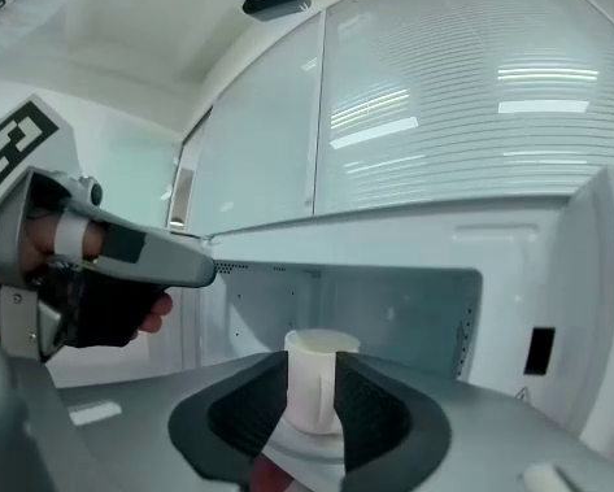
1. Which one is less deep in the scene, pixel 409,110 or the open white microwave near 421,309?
The open white microwave near 421,309 sits closer.
